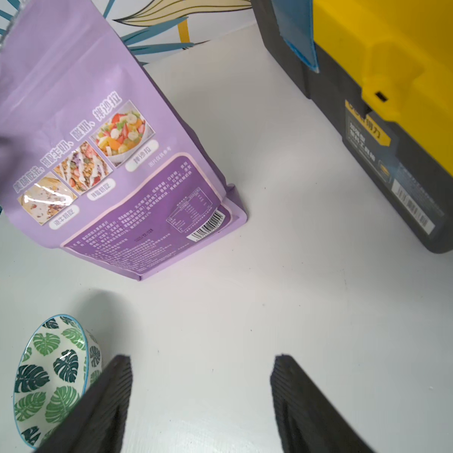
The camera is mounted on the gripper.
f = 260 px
**Question:** Would lifting the lilac pouch @ (107, 181) straight up in the picture leave it on the right side of the image?
**Answer:** no

**Question:** Should an alarm that triggers when the lilac pouch @ (107, 181) is left of the gripper in the camera view stay silent?
**Answer:** no

**Question:** To approach the bowl @ (59, 367), should a gripper at the image's centre head right or left in the picture?
**Answer:** left

**Question:** Would you need to add to the bowl @ (59, 367)'s x-coordinate to reach the centre's x?
**Answer:** yes

